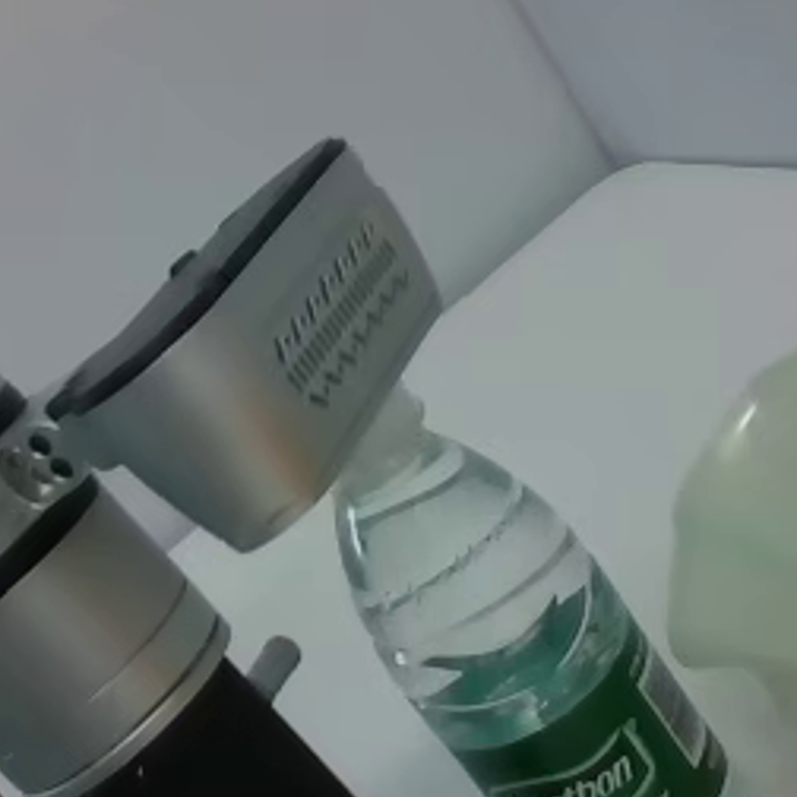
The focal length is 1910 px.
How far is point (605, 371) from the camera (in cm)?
79.4
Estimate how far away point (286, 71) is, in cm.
90.8
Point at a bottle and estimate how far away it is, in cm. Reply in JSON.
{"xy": [501, 627], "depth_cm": 46.4}
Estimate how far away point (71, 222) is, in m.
0.883
